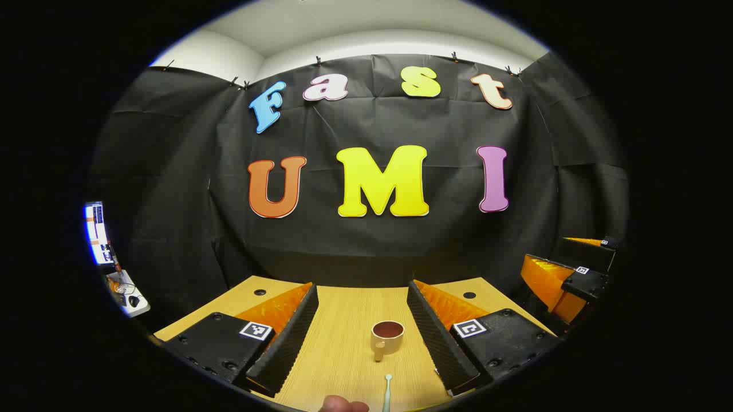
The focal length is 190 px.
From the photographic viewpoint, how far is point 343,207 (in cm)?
77.0

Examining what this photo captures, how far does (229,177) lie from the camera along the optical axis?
2.544 feet

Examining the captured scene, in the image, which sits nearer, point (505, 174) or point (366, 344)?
point (366, 344)

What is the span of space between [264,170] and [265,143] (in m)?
0.184

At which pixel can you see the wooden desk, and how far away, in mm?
(343, 320), 456 mm

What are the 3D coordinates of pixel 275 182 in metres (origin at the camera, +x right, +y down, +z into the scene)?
(-0.434, -0.139, 0.802)

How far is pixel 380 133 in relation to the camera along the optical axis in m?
0.766

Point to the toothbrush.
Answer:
(387, 392)

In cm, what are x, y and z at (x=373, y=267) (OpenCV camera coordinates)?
(3.5, 29.7, 76.8)

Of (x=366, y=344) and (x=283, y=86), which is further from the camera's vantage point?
(x=283, y=86)

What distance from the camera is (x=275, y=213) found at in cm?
78.8

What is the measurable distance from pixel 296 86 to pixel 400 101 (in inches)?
25.36

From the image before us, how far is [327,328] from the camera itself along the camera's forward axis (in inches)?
16.12

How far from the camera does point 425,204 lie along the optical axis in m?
0.752

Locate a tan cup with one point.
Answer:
[387, 336]

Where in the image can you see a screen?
(96, 232)

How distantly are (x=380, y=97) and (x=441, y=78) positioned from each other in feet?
1.418

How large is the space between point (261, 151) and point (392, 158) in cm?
67.3

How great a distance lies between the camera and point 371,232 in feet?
2.526

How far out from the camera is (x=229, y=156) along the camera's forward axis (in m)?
0.785
